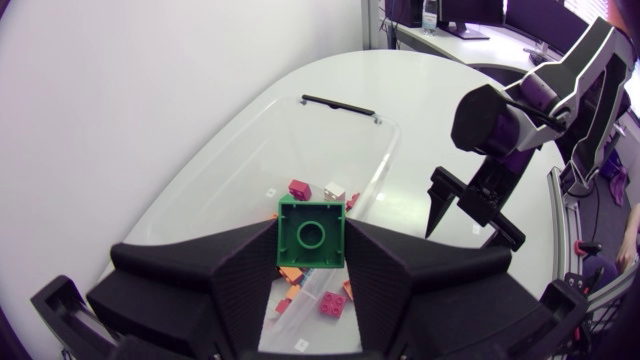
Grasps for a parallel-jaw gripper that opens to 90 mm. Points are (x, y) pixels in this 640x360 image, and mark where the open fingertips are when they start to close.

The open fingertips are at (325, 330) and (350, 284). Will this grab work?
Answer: No

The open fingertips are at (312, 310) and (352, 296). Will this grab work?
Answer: No

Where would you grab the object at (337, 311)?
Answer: [[315, 299], [350, 310]]

